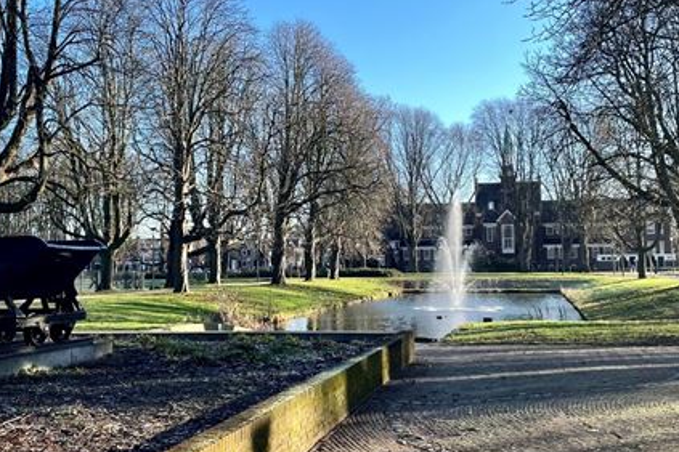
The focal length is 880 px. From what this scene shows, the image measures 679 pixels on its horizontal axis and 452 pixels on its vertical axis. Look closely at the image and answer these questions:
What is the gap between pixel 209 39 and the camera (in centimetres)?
3994

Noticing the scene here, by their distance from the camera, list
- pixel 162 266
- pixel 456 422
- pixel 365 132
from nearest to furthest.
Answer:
pixel 456 422, pixel 365 132, pixel 162 266

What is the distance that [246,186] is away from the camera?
44.9 m

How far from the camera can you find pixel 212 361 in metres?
12.8

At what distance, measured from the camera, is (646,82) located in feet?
97.8

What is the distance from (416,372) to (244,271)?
61868 millimetres

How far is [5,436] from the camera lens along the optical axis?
24.1 feet

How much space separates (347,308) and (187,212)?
8.76 meters

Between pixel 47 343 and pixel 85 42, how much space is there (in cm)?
1281

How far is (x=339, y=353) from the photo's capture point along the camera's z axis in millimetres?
14095

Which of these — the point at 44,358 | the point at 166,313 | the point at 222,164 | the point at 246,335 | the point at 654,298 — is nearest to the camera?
the point at 44,358

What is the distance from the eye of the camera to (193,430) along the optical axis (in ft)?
26.1

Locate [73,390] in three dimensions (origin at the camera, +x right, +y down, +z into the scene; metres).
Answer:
(-3.14, 1.93, 10.44)

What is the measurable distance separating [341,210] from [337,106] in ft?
23.4

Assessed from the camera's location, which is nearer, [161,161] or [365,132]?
[161,161]

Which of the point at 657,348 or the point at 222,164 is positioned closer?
the point at 657,348

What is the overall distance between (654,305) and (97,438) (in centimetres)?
2887

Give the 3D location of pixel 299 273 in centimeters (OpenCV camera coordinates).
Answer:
(-323, 377, 7084)

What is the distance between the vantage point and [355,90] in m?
55.0

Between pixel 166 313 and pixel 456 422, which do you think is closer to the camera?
pixel 456 422

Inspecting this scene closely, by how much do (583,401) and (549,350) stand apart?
261 inches

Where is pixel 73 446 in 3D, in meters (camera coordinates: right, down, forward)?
(-2.17, 1.79, 7.23)

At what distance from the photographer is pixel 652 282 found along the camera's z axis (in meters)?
48.7
